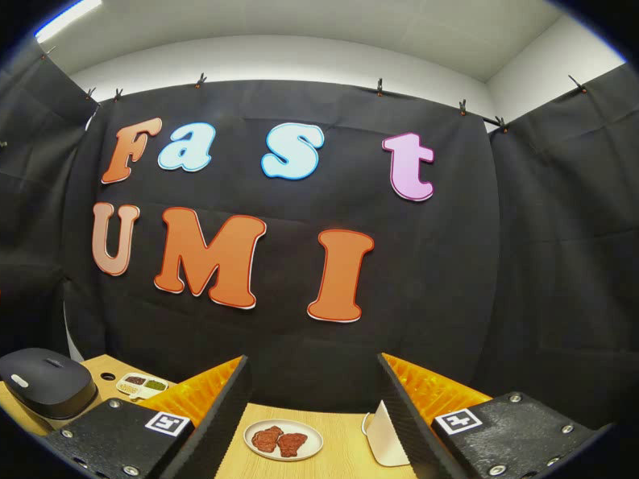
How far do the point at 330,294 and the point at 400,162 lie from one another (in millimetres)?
532

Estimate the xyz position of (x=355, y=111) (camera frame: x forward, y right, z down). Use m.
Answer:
(0.828, 0.135, -0.530)

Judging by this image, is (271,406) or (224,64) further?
(224,64)

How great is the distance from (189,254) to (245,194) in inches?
10.84

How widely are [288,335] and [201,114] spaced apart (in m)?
0.93

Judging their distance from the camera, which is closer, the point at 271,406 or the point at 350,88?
the point at 271,406

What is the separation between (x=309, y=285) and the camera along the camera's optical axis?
0.73 metres

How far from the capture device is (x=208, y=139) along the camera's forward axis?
0.78 meters

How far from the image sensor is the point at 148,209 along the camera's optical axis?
754 mm

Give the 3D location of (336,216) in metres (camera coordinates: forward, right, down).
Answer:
(0.758, 0.050, -0.078)

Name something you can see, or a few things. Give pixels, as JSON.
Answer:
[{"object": "table", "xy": [334, 472]}]

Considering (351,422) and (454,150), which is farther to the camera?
(454,150)

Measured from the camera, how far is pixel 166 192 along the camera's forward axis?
75.8 centimetres

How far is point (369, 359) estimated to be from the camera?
0.70 m

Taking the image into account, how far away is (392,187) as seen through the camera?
782 millimetres

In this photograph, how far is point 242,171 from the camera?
2.508 ft

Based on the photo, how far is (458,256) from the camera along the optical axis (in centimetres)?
75.7

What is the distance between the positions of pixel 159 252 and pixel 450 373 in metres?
1.09
